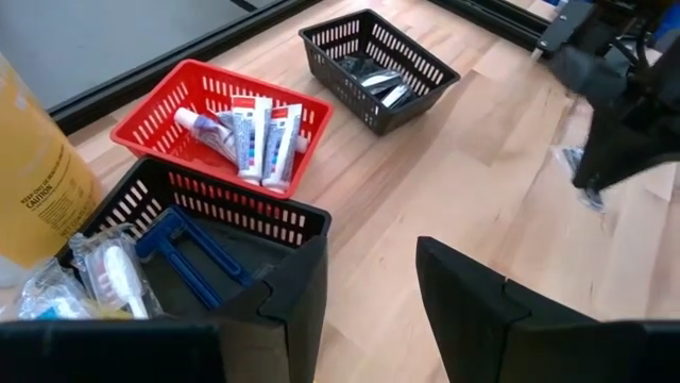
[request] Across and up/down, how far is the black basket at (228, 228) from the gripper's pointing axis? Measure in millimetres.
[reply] Go 109 millimetres left and 73 millimetres down.
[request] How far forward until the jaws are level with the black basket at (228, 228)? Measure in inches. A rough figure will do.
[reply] 7 inches.
